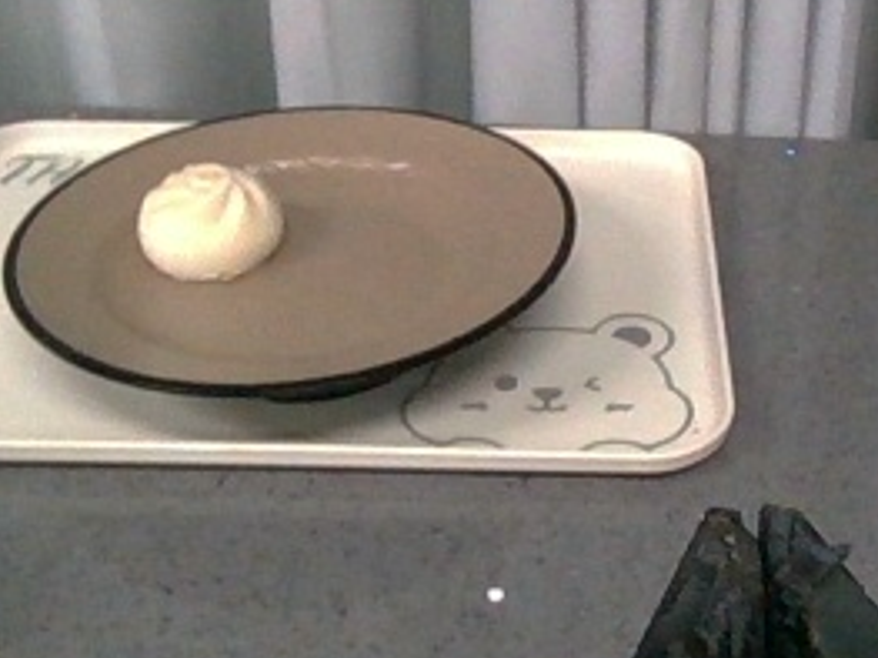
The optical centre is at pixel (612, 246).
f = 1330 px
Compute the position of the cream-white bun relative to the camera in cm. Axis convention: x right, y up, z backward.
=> (-16.4, 1.0, -53.6)
